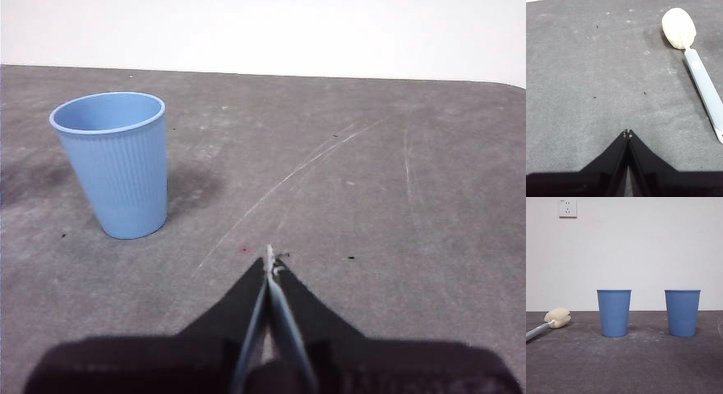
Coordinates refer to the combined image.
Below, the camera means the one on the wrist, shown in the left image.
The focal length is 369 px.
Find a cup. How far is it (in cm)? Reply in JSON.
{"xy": [119, 162], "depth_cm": 27.0}
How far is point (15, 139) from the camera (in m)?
0.476
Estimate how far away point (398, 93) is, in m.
0.656
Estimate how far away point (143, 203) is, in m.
0.303
